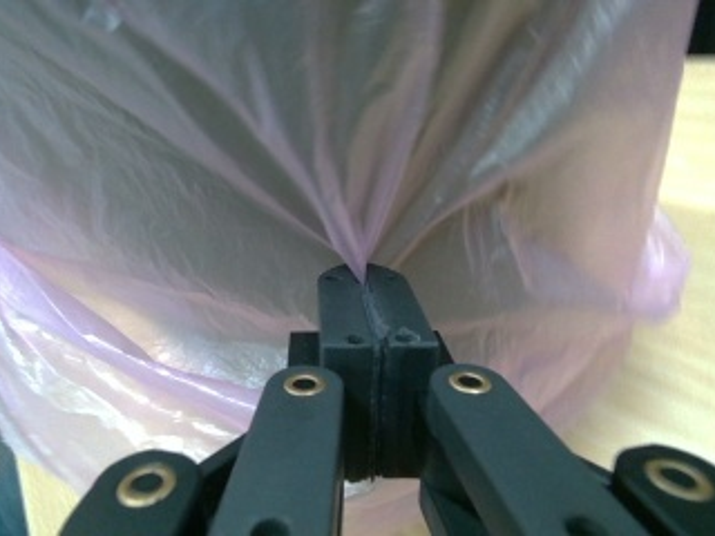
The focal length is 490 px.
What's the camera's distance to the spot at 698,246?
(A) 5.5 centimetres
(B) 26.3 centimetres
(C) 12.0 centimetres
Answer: (B)
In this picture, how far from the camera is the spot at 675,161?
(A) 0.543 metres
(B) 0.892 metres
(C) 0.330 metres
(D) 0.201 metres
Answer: (C)
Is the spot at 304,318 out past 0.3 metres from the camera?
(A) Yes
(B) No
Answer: (B)
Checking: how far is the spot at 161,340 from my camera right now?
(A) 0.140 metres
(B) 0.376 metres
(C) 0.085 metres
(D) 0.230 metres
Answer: (A)
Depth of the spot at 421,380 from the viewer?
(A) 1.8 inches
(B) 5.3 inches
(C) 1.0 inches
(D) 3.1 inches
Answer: (D)
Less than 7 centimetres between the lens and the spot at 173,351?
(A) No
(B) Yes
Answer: (A)
